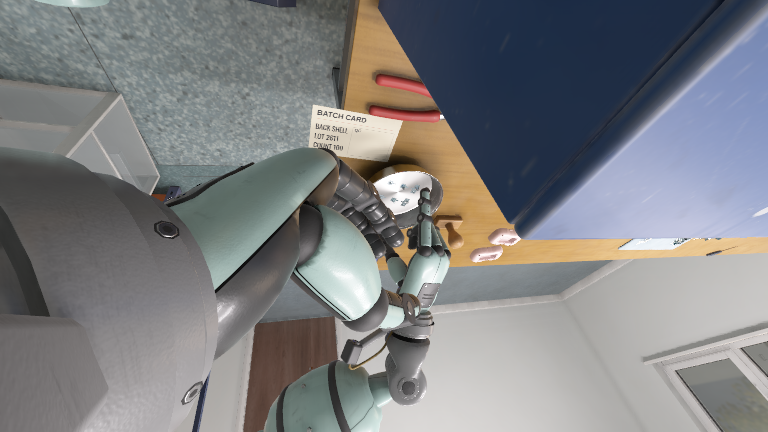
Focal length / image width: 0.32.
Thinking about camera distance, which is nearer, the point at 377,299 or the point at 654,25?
the point at 654,25

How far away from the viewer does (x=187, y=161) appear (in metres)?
1.200

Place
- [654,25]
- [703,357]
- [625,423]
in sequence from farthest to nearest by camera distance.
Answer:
[625,423] → [703,357] → [654,25]

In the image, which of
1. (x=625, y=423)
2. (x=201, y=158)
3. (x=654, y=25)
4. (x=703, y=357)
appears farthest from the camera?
(x=625, y=423)

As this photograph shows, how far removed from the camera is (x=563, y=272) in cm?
321.8

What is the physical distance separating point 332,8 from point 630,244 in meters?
1.263

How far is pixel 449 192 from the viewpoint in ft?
1.751

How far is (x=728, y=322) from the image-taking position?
2356 millimetres

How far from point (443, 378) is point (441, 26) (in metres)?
3.207

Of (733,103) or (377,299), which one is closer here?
(733,103)

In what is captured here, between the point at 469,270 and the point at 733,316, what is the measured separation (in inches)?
87.72

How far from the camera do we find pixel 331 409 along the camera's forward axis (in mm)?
321

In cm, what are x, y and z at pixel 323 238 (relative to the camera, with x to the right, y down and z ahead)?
(-2.0, 0.7, 8.8)

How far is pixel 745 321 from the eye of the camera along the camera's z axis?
2267mm

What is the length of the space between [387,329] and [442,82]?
139 millimetres

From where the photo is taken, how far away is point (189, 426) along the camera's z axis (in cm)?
208.3

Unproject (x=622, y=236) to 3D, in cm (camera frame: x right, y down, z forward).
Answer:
(9.7, 0.8, 10.9)

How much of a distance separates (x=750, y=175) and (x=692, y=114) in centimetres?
5.9

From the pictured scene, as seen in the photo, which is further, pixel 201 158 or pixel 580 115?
pixel 201 158

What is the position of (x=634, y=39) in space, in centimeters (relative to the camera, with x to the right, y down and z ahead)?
(6.0, -4.2, 6.4)

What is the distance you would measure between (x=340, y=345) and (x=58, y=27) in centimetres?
272.4

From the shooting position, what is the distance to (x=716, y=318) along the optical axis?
2424 mm

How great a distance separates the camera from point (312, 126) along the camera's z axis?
0.371 meters
